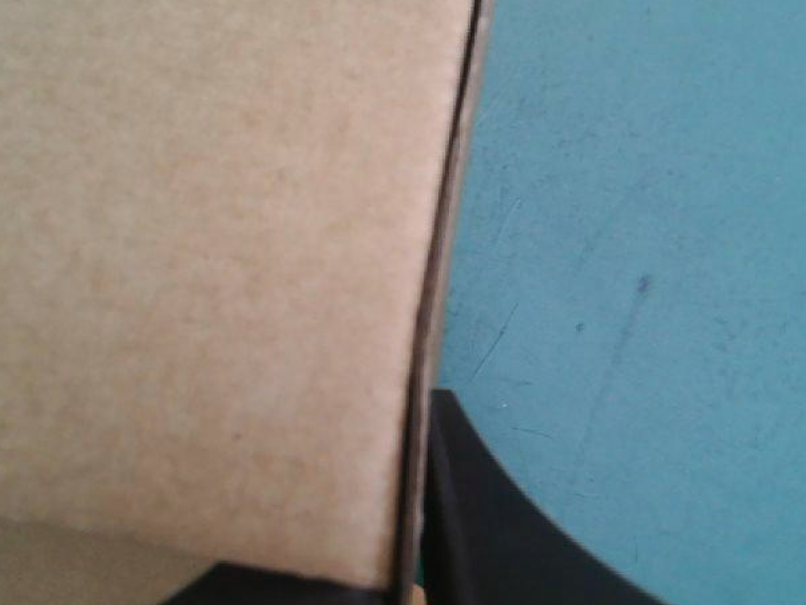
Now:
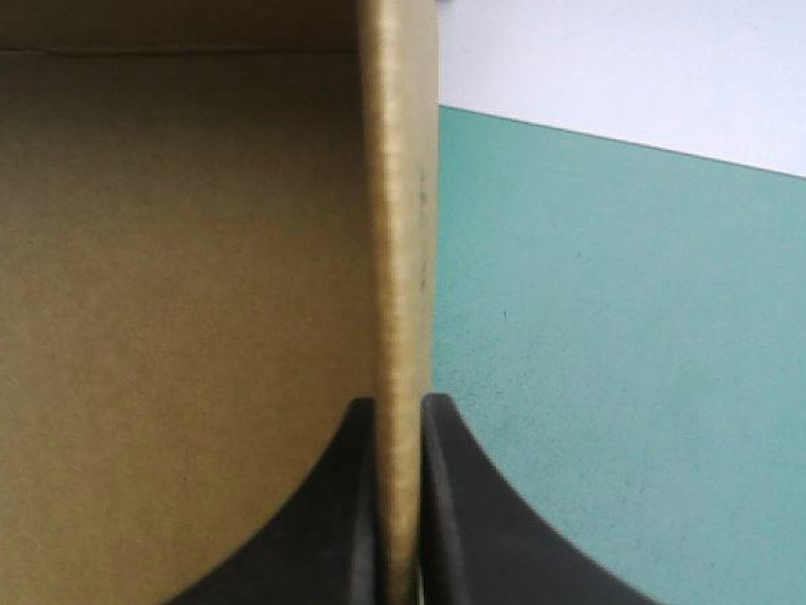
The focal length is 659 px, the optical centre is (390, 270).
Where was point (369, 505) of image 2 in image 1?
on the gripper
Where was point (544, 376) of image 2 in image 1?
[715, 108]
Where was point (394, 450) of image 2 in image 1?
moved
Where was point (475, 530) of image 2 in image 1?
on the gripper
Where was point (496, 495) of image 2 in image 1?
on the gripper
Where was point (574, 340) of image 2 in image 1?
[763, 54]
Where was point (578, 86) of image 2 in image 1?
out of view
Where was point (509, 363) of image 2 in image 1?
[664, 85]
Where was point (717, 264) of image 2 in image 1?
out of view
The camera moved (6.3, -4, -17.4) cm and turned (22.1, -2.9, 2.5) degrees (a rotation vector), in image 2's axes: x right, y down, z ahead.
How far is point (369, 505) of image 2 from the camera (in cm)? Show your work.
In image 1: it moves with the camera, so can't triangulate
Depth by eye: about 8.3 cm
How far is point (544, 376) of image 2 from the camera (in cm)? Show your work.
In image 1: (715, 108)
Lens distortion: small
With the camera's turn undone = (715, 108) rotated by (-22.1, 2.9, -2.5) degrees = (748, 350)
Shift in x = 748 - 544 = 204 px
Pixels from centre = 748 - 390 = 358 px
Depth = (focal length * move right - pixels from centre * move ahead) / shift = (659 * 6.3 - 358 * (-17.4)) / 204 = (4151.7 - (-6229.2)) / 204 = 10380.9 / 204 = 50.9 cm
